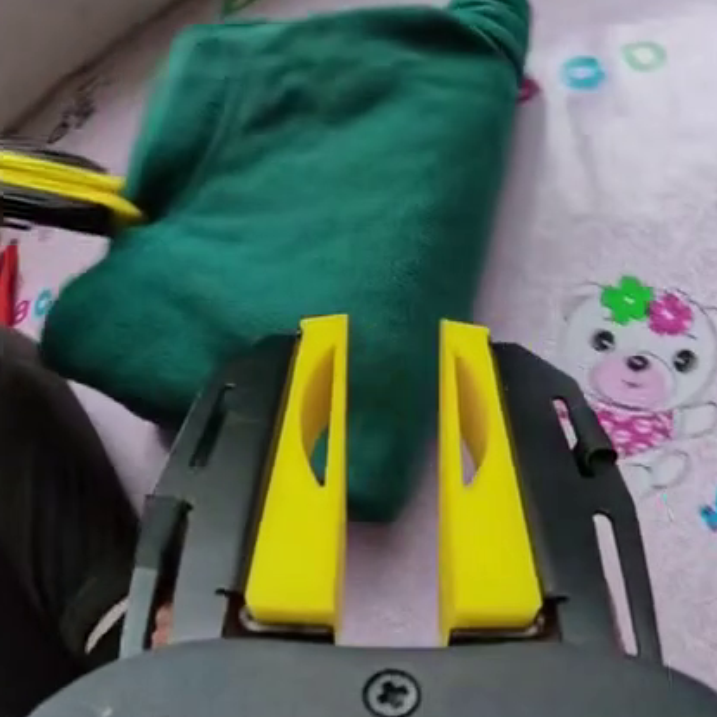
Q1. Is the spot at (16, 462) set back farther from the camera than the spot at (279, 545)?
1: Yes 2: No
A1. 1

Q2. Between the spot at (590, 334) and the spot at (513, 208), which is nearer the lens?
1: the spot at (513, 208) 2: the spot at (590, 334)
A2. 2

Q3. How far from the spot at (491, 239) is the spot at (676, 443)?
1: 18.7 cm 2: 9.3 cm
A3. 1

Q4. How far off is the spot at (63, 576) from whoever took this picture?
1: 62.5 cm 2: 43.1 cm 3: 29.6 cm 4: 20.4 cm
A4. 3

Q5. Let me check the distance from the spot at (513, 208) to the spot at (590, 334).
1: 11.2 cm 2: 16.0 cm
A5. 1

